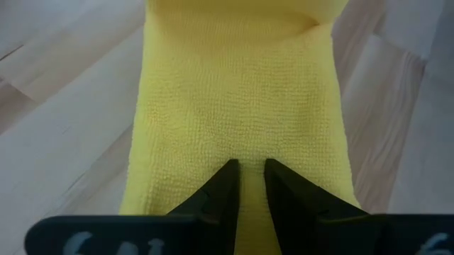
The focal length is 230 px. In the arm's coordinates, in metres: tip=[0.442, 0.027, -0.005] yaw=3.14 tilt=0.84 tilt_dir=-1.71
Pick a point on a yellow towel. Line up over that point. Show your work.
Yellow towel: pixel (238, 102)
Going straight down, the gripper lands at: (250, 169)
Offset right in the picture ≈ -0.006 m
Offset up in the picture ≈ 0.035 m
Picture right, in the arm's axes = (cos(yaw), sin(yaw)) = (cos(3.14), sin(3.14)) = (-1.000, 0.002)
Picture up, in the arm's axes = (-sin(yaw), cos(yaw)) = (-0.002, -1.000)
Move = offset right × picture right + offset up × picture up = -0.006 × (-1.000, 0.002) + 0.035 × (-0.002, -1.000) = (0.006, -0.035) m
Goal = tip + move = (0.442, 0.027) + (0.006, -0.035) = (0.448, -0.008) m
Length of the move = √(0.006² + (-0.035)²) = 0.036 m
Lined up before the move (within 0.02 m)? 0.036 ≥ 0.02, so no
